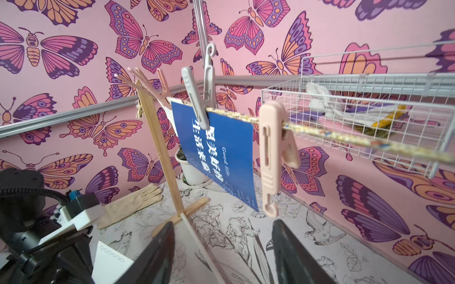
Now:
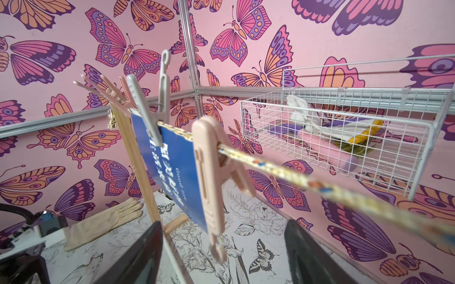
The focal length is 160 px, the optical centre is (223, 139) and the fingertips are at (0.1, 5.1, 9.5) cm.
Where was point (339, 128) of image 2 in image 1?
[362, 114]
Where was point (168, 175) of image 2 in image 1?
[211, 154]
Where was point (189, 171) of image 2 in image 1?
[238, 148]
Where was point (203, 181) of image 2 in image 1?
[267, 151]
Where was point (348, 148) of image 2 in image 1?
[370, 132]
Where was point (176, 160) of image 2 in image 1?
[223, 141]
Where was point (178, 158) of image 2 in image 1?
[226, 138]
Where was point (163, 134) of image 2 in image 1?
[210, 119]
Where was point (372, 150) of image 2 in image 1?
[395, 133]
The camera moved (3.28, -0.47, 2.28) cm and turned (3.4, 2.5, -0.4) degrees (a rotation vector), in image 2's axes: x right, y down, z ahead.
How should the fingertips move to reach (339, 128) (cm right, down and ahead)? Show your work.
Match in image 1: (362, 114)
Lens distortion: small
Without the rotation = (362, 114) rotated by (-3.4, -2.5, 0.4) degrees = (349, 125)
Parallax in x = 349 − 339 = 10 px
Pixels from centre = 349 − 223 = 126 px
Depth = (focal length × move right − pixels from centre × move ahead) ÷ parallax = (160 × 3.28 − 126 × 2.28) ÷ 10 = (524.8 − 287.28) ÷ 10 = 237.52 ÷ 10 = 23.8 cm
Right of the camera = (x − centre x) × depth ÷ focal length = (339 − 223) × 23.8 ÷ 160 = 17.3 cm
Down from the camera = (y − centre y) × depth ÷ focal length = (128 − 139) × 23.8 ÷ 160 = -1.6 cm
Offset = (right, down, depth) − fingertips = (17.3, -1.6, 23.8) − (0.1, 5.1, 9.5) = (17.2, -6.7, 14.3) cm
Between the fingers? no
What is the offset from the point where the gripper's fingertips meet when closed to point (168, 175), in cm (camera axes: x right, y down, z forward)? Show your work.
Match in image 1: (211, 154)
Lens distortion: small
Without the rotation = (211, 154) rotated by (-3.4, -2.5, 0.4) degrees = (204, 164)
Parallax in x = 204 − 168 = 36 px
Pixels from centre = 204 − 223 = -19 px
Depth = (focal length × move right − pixels from centre × move ahead) ÷ parallax = (160 × 3.28 − (-19) × 2.28) ÷ 36 = (524.8 − (-43.32)) ÷ 36 = 568.12 ÷ 36 = 15.8 cm
Right of the camera ≈ -5.4 cm
Down from the camera ≈ 3.3 cm
Offset = (right, down, depth) − fingertips = (-5.4, 3.3, 15.8) − (0.1, 5.1, 9.5) = (-5.5, -1.8, 6.3) cm
Between the fingers? no
